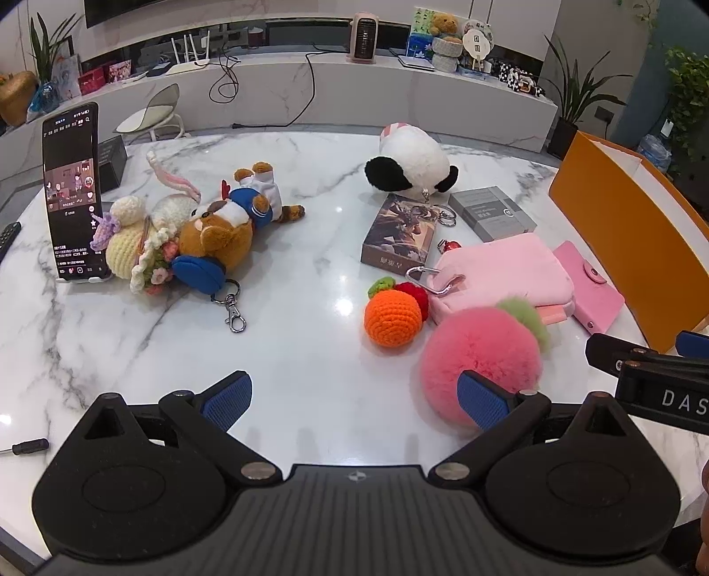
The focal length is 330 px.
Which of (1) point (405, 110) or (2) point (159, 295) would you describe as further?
(1) point (405, 110)

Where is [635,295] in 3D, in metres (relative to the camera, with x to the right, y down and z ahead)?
(0.334, -0.001, 0.292)

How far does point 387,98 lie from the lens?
4.124 feet

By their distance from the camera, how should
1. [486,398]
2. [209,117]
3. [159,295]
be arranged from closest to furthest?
[486,398] → [159,295] → [209,117]

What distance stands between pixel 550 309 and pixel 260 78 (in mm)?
1416

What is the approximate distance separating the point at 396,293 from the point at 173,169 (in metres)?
0.36

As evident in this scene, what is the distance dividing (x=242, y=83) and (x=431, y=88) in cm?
82.0

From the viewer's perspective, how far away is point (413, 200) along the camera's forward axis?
32.9 centimetres

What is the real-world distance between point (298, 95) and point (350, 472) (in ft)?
4.88

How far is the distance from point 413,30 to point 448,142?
1.970 feet

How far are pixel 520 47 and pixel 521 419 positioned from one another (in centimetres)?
192.1

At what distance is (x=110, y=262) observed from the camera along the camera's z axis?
0.701 feet

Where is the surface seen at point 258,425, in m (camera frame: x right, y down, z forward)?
(-0.066, 0.087, 0.205)

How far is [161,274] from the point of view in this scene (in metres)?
0.23

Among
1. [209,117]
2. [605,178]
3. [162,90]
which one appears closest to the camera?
[605,178]

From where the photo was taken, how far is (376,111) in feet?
4.29

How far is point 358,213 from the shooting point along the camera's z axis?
13.60 inches

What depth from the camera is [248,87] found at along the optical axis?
1156 mm

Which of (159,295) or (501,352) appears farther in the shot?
(159,295)

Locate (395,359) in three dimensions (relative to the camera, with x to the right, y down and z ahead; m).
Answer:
(0.030, 0.047, 0.246)

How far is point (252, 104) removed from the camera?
1.22 m

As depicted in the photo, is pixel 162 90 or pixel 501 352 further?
pixel 162 90

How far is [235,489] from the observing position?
0.06 m
